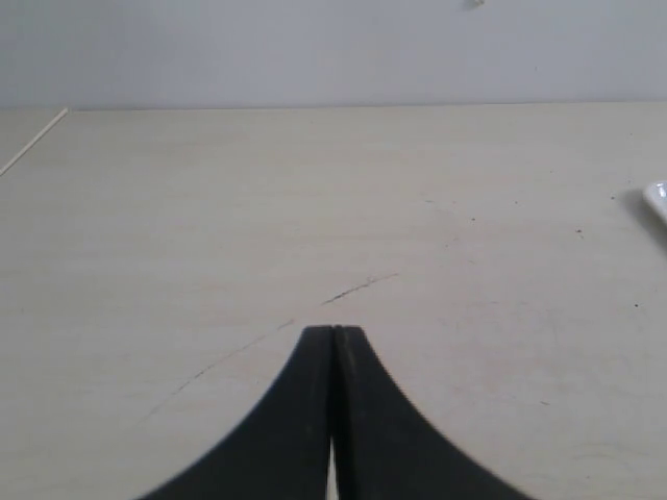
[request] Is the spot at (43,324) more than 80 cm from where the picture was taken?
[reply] Nope.
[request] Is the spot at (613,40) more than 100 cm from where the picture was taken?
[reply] Nope.
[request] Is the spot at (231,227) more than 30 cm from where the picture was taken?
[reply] Yep.
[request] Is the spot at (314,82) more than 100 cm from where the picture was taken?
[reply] Nope.
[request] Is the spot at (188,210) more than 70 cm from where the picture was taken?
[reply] Nope.
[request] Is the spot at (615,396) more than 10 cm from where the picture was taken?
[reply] Yep.
